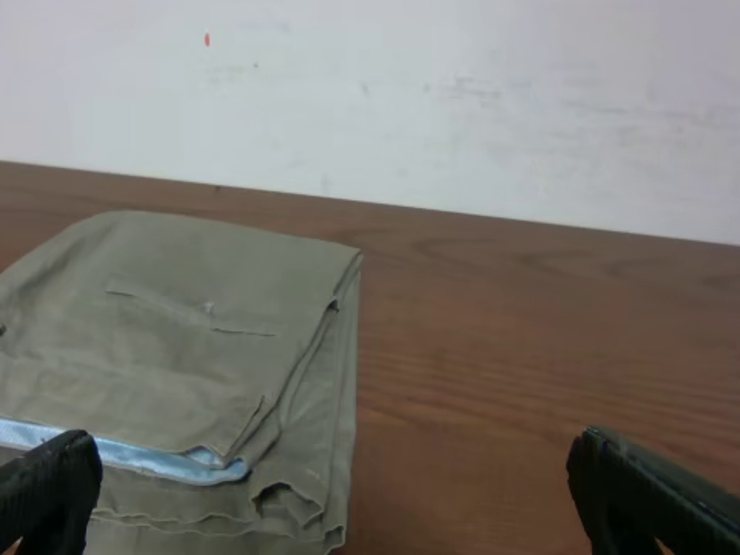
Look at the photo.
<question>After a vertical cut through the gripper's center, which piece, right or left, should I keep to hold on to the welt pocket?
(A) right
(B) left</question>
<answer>B</answer>
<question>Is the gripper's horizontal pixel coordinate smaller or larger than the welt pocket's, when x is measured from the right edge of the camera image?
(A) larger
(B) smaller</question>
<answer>B</answer>
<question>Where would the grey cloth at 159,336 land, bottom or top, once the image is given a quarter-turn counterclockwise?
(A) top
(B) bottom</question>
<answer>B</answer>
